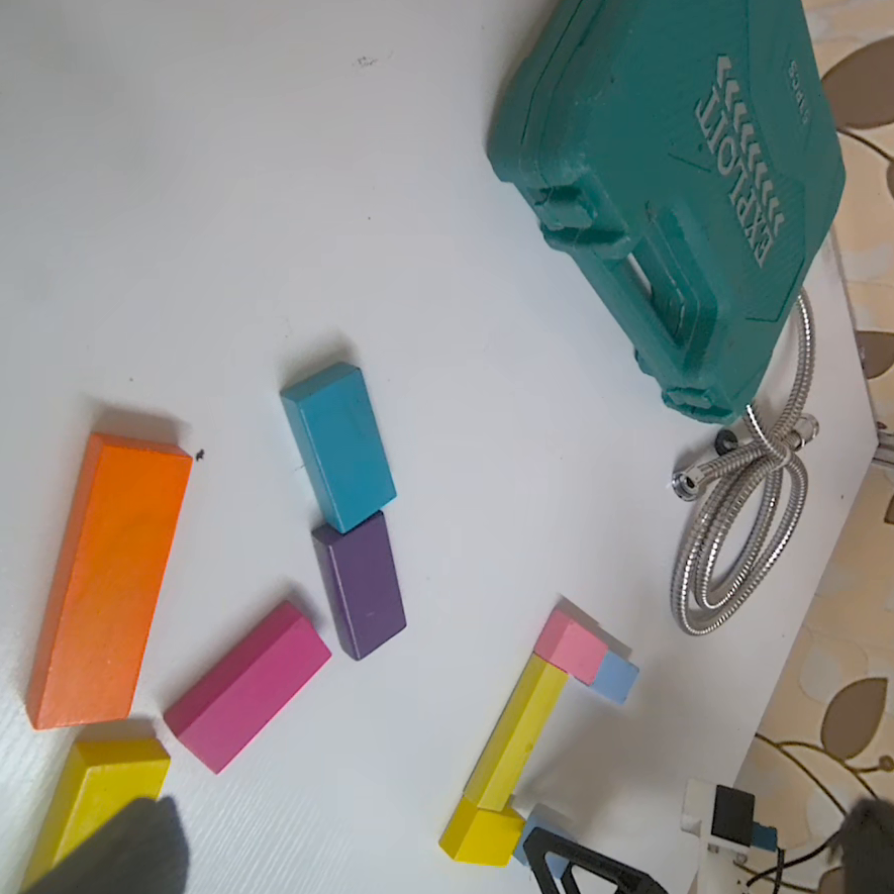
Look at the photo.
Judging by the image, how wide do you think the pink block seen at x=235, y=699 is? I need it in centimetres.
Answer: 3.1 cm
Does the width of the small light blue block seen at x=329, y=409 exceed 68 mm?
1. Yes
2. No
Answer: 2. No
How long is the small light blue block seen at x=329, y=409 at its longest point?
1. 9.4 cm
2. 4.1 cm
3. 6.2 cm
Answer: 3. 6.2 cm
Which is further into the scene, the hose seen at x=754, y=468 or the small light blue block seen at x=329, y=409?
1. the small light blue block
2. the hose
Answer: 2. the hose
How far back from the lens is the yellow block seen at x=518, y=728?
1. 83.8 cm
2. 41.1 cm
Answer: 2. 41.1 cm
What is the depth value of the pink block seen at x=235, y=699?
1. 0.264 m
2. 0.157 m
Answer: 1. 0.264 m
